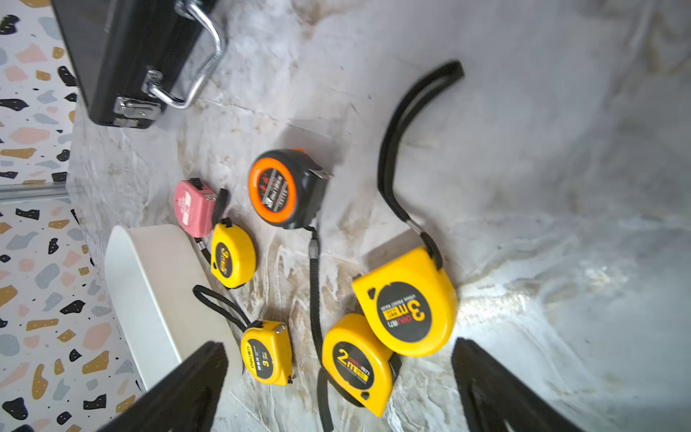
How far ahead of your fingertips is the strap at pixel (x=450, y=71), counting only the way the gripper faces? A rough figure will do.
9cm
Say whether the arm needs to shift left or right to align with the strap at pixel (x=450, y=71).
right
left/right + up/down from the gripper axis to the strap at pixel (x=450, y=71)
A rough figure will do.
right 6cm, up 9cm
